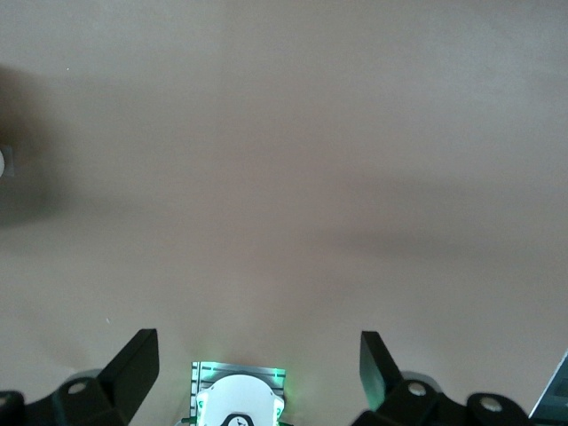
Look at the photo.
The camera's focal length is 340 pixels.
the point at (494, 193) depth (centimeters): 58
the point at (187, 232) depth value (centimeters): 60
measured depth of the point at (463, 174) (centimeters): 57
distance from camera to the point at (15, 410) (centimeters): 10
